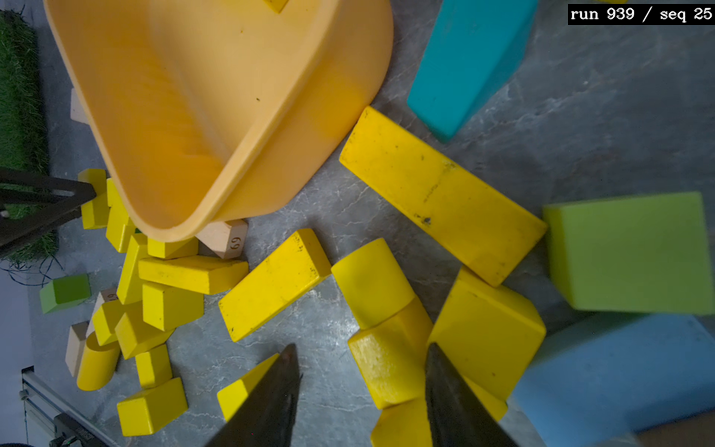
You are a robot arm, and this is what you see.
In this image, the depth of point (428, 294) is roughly 12.6 centimetres.
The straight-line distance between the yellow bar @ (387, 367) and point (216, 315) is 16.3 centimetres.
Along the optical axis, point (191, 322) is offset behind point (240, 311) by 5.3 centimetres.
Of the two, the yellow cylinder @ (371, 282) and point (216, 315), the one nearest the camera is the yellow cylinder @ (371, 282).
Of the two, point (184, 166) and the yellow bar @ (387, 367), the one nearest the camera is the yellow bar @ (387, 367).
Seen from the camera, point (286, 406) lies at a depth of 8.4 centimetres.
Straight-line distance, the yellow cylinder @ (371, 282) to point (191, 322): 19.6 centimetres.
